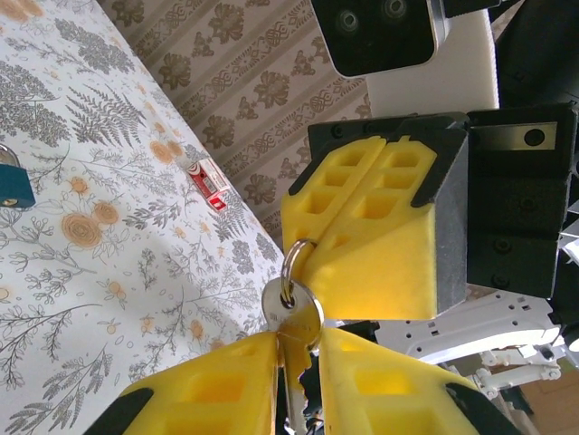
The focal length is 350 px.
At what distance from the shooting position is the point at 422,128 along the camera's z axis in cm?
12.3

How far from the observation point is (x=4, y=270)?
26.9cm

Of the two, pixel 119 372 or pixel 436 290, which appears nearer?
pixel 436 290

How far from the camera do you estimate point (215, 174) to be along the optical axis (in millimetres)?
572

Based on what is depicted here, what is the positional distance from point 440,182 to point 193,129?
684mm

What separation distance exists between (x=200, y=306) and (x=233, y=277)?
0.319 feet

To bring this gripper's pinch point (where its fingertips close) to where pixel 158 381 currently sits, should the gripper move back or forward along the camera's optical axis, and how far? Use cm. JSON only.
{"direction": "back", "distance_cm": 2.7}

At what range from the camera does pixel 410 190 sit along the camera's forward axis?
9.8 cm

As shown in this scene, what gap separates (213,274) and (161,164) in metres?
0.180

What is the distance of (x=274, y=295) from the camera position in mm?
91

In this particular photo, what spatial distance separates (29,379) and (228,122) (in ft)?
1.776

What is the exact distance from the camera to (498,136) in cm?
12.7

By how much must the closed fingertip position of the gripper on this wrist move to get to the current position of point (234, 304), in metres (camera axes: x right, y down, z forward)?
(-0.082, 0.086, 0.395)

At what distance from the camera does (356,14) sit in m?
0.126

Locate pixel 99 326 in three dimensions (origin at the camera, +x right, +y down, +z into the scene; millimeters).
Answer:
(-171, 96, 309)

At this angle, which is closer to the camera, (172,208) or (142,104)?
(172,208)

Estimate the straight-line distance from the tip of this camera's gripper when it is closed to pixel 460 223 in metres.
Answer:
0.063

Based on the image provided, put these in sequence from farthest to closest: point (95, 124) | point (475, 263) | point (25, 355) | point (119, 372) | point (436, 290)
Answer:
1. point (95, 124)
2. point (119, 372)
3. point (25, 355)
4. point (475, 263)
5. point (436, 290)

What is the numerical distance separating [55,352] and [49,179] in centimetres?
17.0

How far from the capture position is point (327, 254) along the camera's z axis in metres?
0.090

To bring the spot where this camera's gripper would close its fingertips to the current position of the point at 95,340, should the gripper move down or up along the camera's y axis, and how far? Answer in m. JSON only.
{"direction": "down", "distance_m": 0.071}

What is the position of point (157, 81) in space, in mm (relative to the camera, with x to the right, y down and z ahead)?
(-267, -271, 694)

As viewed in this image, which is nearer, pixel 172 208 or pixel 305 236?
pixel 305 236

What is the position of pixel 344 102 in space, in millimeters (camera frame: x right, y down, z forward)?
(94, -209, 641)

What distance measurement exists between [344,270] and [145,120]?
536 millimetres

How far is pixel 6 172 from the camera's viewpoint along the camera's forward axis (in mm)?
298

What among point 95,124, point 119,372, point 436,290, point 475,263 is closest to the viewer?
point 436,290
